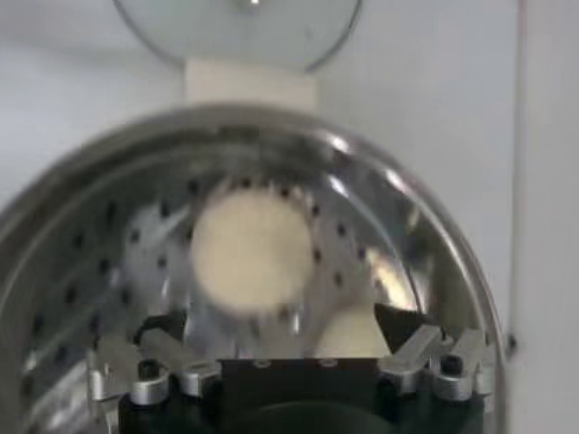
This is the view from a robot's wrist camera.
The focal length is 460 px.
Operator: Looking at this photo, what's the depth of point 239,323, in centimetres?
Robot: ~29.5cm
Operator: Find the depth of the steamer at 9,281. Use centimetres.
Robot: ~25.7cm
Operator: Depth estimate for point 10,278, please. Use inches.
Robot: ~10.1in
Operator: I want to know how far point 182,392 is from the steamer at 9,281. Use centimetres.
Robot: ~16.8cm
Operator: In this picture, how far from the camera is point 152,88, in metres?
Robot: ~0.448m
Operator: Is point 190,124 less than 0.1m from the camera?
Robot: no
